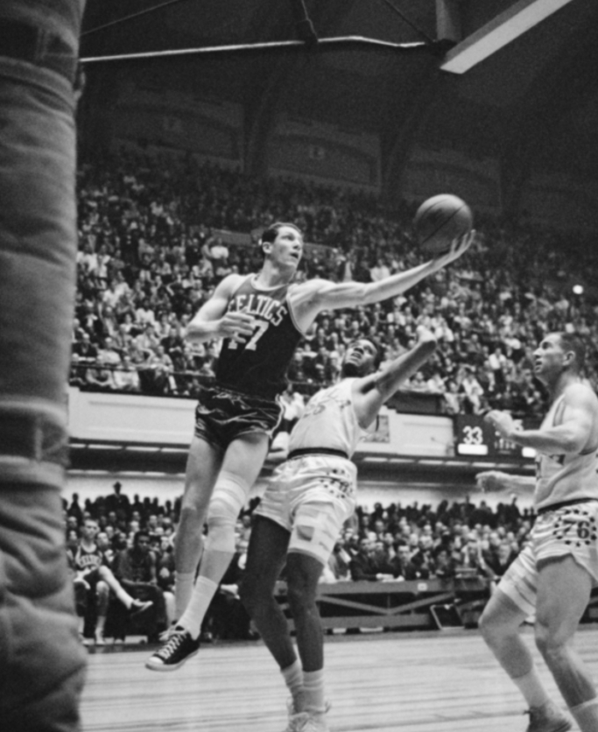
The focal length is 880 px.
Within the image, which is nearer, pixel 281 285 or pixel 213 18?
pixel 281 285

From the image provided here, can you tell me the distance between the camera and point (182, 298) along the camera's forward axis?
19.0 meters

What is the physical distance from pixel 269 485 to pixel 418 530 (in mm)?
12802

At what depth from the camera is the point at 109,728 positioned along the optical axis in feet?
15.8

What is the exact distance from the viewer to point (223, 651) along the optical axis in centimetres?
1022

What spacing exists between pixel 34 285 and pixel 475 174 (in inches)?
1142

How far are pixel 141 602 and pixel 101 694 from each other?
4.57 meters

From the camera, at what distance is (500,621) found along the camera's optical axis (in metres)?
4.04

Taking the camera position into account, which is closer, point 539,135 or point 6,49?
point 6,49

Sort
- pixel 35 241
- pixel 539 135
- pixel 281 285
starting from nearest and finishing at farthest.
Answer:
pixel 35 241, pixel 281 285, pixel 539 135

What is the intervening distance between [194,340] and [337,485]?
1.03 m

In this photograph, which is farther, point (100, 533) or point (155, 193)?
point (155, 193)

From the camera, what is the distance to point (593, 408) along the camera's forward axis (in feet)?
12.8

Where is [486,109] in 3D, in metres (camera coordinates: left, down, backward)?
(-5.90, -8.07, -27.82)

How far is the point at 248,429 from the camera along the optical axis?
4328mm

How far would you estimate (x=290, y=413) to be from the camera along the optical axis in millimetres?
15203

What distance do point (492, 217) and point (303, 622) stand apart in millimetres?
26010

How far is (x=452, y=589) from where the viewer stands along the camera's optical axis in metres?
13.8

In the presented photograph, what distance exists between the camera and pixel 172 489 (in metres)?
18.2

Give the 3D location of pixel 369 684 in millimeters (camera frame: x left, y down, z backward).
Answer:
(-568, 2549, -6957)

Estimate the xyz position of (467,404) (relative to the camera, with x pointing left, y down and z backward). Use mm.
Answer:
(-3895, 880, -20191)

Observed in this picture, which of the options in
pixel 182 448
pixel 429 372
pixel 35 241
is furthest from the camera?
pixel 429 372

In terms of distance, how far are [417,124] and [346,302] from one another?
23550mm
